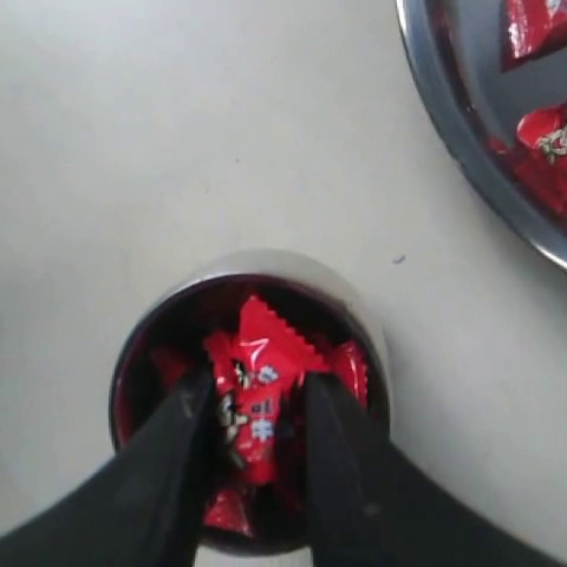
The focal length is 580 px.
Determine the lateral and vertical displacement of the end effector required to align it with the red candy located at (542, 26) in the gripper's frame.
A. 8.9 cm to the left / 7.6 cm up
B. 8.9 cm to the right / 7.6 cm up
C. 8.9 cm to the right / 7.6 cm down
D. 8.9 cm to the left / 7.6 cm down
B
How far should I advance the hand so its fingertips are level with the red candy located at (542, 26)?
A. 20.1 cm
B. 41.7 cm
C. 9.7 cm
C
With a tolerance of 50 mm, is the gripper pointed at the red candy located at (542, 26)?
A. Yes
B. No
B
